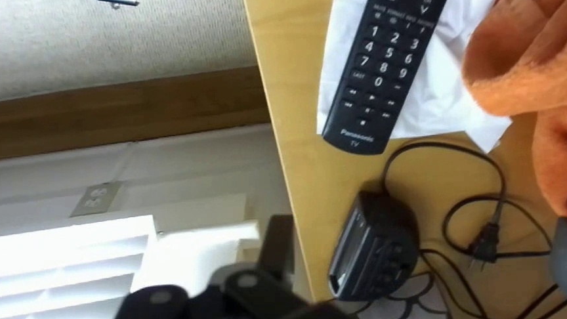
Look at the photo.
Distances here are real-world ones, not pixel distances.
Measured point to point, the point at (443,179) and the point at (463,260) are 9 cm apart.
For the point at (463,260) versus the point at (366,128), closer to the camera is the point at (366,128).
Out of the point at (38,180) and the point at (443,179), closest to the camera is the point at (443,179).
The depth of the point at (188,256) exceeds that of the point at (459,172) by 34 cm.
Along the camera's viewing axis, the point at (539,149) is 35 cm out.
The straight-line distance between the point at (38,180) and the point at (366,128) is 101 cm.
